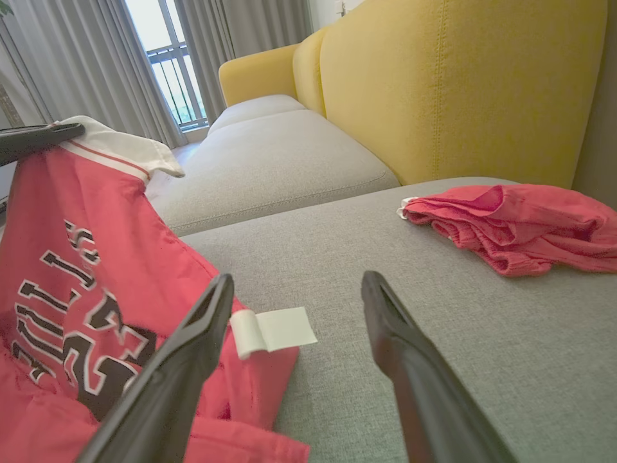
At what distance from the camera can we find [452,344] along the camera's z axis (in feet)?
0.671

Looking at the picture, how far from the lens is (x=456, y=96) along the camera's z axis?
0.524 meters

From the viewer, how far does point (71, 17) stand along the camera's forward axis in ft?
9.645

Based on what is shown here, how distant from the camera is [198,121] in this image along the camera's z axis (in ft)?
11.814

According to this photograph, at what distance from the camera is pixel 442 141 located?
0.563m

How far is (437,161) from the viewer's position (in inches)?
22.90

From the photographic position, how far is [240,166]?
0.733 m

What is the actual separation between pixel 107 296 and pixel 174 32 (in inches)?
150.83

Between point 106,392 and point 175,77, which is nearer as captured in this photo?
point 106,392

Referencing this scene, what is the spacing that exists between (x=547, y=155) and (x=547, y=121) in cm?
6.2

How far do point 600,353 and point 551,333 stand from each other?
0.026 metres

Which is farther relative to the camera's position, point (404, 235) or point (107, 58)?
point (107, 58)

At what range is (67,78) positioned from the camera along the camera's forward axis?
10.266 feet

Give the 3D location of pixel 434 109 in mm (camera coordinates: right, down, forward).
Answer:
(207, -201, 548)

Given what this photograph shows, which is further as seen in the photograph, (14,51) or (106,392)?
(14,51)

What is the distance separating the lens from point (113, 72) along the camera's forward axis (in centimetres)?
318.1

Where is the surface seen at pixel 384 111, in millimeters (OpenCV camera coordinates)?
(164, -260, 719)

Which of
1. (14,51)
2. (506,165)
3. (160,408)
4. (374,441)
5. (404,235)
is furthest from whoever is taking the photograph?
(14,51)

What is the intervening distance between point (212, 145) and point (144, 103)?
2836 millimetres

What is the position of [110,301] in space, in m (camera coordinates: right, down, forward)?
(-0.152, 0.054, 0.230)

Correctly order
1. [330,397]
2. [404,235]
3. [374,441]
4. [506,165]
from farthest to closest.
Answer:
[506,165] → [404,235] → [330,397] → [374,441]

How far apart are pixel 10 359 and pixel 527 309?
0.376 metres

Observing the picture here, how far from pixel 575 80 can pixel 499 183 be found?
25.0 centimetres
